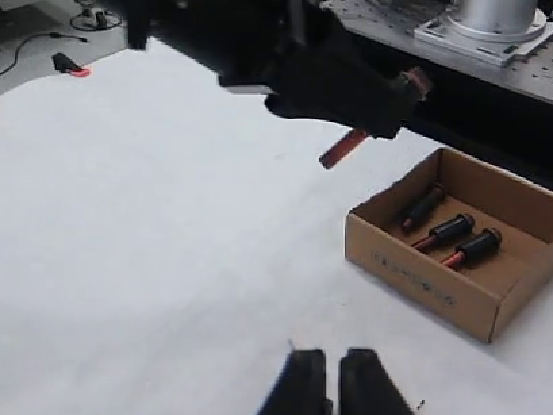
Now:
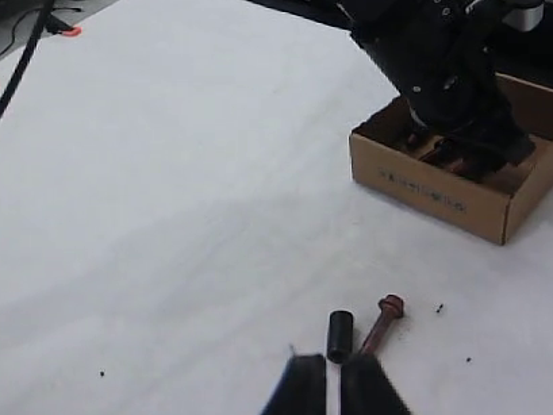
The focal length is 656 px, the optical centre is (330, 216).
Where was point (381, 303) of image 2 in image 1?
hidden
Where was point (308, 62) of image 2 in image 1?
[312, 133]
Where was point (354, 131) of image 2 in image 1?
[352, 211]
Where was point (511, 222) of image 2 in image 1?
[500, 322]
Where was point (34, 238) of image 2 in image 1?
[14, 283]
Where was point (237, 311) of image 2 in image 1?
[214, 385]
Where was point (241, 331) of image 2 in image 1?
[216, 408]
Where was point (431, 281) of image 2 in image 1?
[415, 375]
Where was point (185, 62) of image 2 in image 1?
[190, 118]
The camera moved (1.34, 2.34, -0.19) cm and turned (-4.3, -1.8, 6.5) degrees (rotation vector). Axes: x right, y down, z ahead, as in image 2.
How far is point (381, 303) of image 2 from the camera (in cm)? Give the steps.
Same point in image 1: hidden, so can't triangulate
Depth ≈ 47.7 cm
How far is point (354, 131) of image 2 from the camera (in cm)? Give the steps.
Same point in image 1: (352, 211)
Lens distortion: small
Without the rotation = (352, 211) rotated by (4.3, 1.8, -6.5) degrees = (369, 158)
Disparity in y = 158 - 131 = 27 px
Pixels from centre = 158 - 216 = -58 px
Depth = (focal length * move down - pixels from centre * move ahead) / disparity = (656 * 2.34 - (-58) * (-0.19)) / 27 = (1535.04 - 11.02) / 27 = 1524.02 / 27 = 56.4 cm
